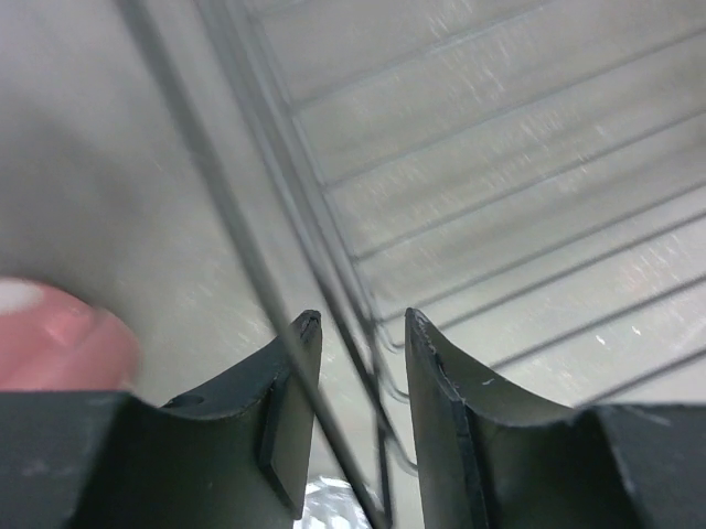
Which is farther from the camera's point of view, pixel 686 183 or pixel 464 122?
pixel 686 183

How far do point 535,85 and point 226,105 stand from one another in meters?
0.126

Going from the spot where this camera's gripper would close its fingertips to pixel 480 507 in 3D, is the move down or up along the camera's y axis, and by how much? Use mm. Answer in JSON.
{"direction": "down", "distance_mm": 17}

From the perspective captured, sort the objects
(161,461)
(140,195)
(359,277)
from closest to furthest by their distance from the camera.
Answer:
(161,461), (140,195), (359,277)

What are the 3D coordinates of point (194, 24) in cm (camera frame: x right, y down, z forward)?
(-5.9, -8.6, 15.2)

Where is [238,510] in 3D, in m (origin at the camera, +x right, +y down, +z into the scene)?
(-0.019, 0.038, 0.066)

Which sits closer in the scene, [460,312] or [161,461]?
[161,461]

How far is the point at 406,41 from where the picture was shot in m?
0.165

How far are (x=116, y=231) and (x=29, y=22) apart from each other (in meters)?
0.075

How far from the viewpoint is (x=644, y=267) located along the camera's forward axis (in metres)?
0.218

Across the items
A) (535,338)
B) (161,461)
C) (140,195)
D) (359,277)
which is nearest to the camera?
(161,461)

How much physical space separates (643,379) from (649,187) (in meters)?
0.113

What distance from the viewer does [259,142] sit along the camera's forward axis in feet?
0.556

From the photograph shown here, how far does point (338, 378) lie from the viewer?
21.1cm

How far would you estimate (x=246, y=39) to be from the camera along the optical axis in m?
0.156

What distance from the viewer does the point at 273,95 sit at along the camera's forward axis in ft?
0.539

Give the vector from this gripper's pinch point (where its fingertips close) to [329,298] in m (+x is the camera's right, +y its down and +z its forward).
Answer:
(-0.014, -0.004, 0.047)

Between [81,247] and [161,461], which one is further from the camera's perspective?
[81,247]

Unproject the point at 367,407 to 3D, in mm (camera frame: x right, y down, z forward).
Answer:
(5, 72, 219)

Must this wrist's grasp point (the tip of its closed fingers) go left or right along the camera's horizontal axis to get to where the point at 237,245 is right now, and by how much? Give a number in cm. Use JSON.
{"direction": "left", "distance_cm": 5.2}

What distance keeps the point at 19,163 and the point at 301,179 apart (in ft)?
0.343

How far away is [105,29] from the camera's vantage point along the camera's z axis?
0.149 metres

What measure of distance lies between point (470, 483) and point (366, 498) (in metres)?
0.197

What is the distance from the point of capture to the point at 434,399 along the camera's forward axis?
0.287 ft

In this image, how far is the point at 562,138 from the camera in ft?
0.618

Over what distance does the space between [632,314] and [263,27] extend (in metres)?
0.225

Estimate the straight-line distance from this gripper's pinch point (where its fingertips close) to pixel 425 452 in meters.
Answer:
0.056
